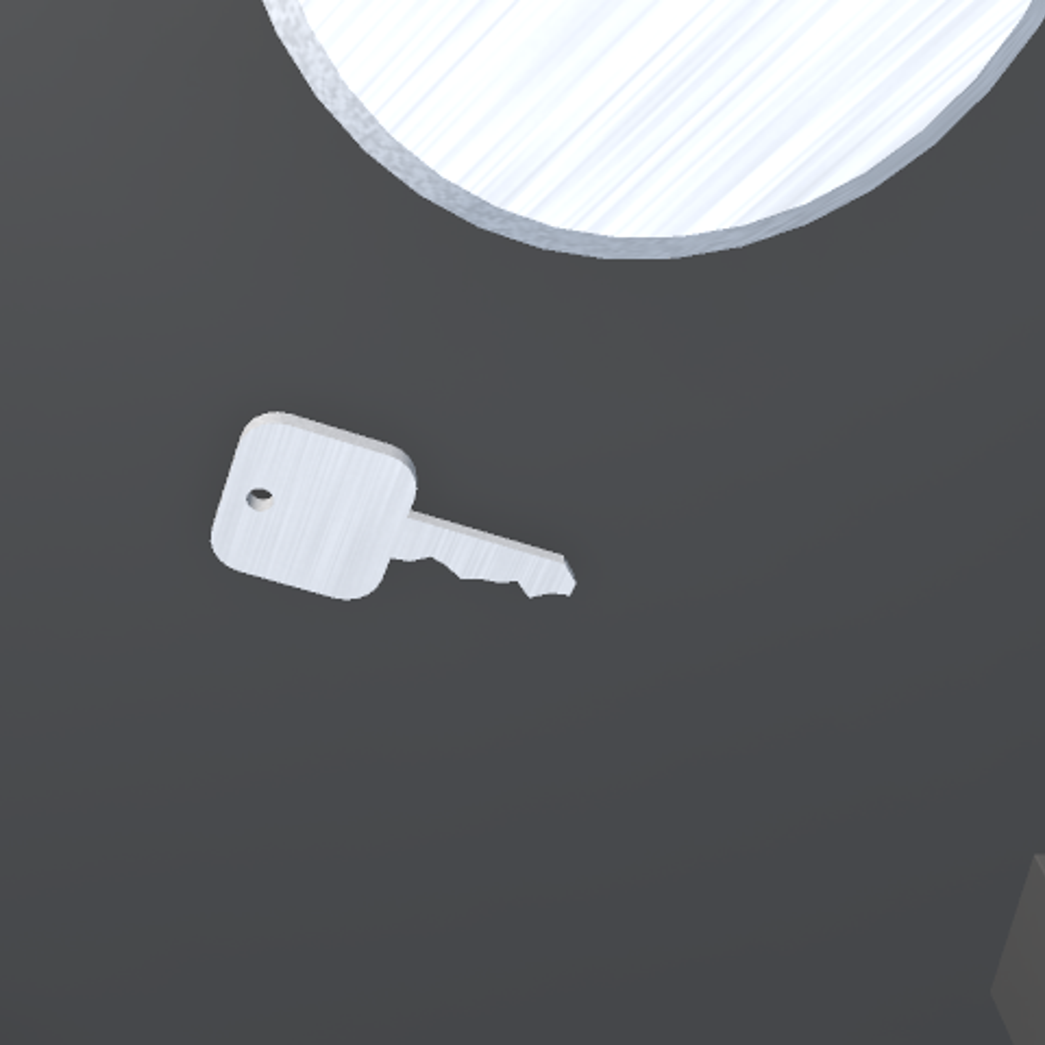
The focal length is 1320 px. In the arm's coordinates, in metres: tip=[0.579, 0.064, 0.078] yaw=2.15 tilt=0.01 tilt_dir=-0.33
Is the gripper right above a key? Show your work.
Key: at (349, 517)
Going straight down, the gripper lands at: (429, 375)
Offset right in the image: about -0.011 m
Offset up in the image: about -0.021 m
Image right, in the arm's axes = (cos(yaw), sin(yaw)) = (cos(2.15), sin(2.15)) = (-0.547, 0.837)
Image up, in the arm's axes = (-sin(yaw), cos(yaw)) = (-0.837, -0.547)
Move = offset right * image right + offset up * image up = -0.011 * (-0.547, 0.837) + (-0.021) * (-0.837, -0.547) = (0.024, 0.002) m
New position = tip + move = (0.579, 0.064) + (0.024, 0.002) = (0.603, 0.066) m
Length of the move = sqrt(0.024^2 + 0.002^2) = 0.024 m
Lined up (within 0.02 m)? 0.024 >= 0.02, so no
